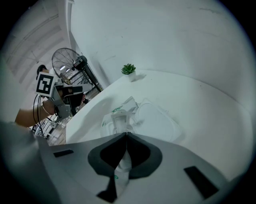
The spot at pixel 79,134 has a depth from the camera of 7.1 inches.
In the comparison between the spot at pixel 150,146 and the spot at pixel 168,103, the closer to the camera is the spot at pixel 150,146.
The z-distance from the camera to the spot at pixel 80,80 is 85.5 inches.
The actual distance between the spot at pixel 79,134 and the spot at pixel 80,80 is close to 118.4 inches.
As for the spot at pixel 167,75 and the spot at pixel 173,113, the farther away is the spot at pixel 167,75.
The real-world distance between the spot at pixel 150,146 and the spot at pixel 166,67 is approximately 13.8 inches.
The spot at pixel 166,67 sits 10.0 inches from the camera.
